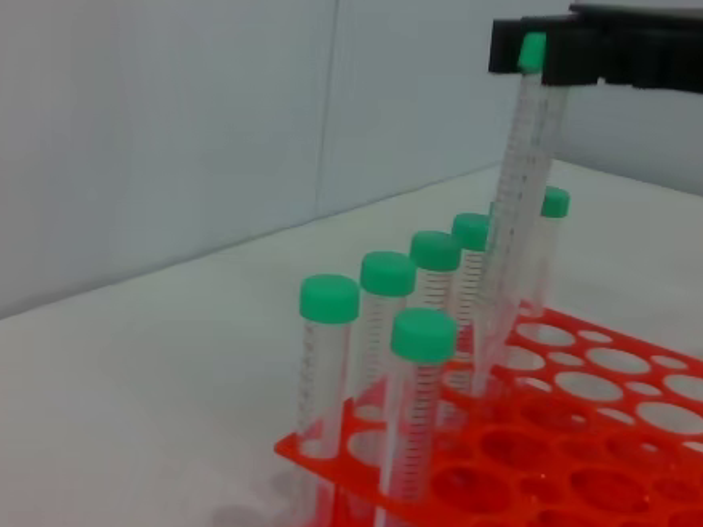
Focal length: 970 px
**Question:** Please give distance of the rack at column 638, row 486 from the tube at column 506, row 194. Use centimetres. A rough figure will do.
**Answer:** 12 cm

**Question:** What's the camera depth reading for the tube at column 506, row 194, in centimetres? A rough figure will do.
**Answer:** 41 cm

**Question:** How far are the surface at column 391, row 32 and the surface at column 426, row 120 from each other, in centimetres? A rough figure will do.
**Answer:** 11 cm

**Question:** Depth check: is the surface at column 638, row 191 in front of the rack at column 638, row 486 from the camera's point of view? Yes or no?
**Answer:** No

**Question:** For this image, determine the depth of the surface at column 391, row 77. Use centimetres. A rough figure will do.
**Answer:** 78 cm

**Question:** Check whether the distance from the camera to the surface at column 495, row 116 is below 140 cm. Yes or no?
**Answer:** Yes

